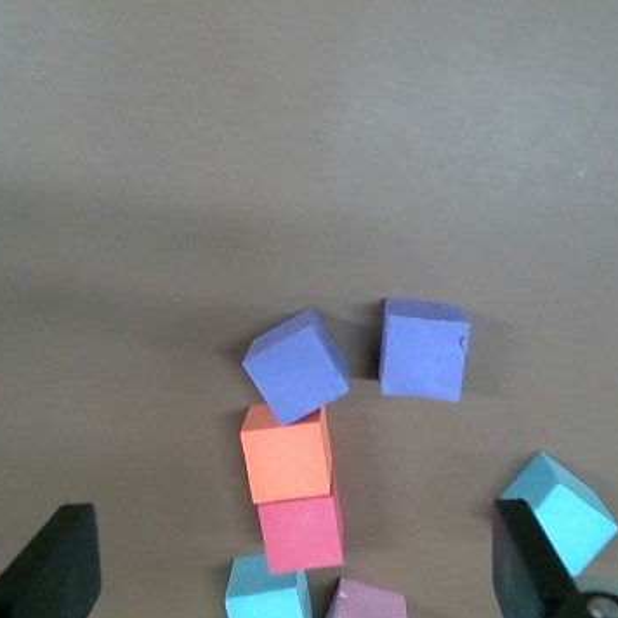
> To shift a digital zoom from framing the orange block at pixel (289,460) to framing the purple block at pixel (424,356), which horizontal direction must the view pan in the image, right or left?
Right.
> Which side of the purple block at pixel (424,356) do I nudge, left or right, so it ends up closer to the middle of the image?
Right.
